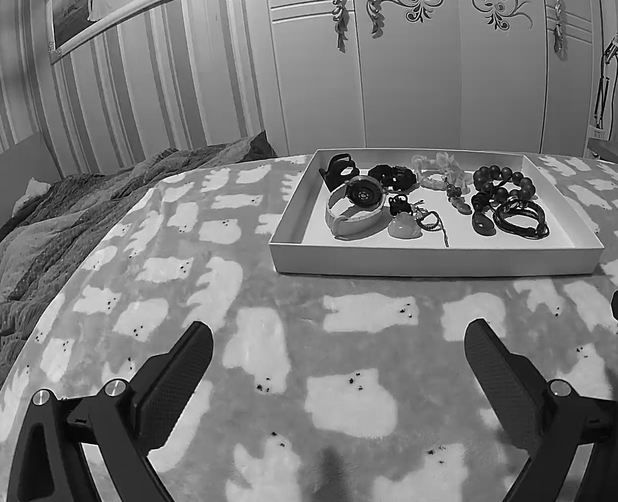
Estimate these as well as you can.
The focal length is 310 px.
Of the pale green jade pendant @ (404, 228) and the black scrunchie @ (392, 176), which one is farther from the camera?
the black scrunchie
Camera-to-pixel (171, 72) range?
roughly 1.556 m
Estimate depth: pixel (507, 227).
roughly 0.285 m
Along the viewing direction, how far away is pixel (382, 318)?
roughly 0.230 m
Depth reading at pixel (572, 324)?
roughly 0.179 m
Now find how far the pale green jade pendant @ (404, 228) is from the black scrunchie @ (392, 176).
roughly 0.111 m
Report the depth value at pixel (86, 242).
roughly 0.857 m
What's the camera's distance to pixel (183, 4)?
roughly 1.278 m
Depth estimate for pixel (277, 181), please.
roughly 0.452 m
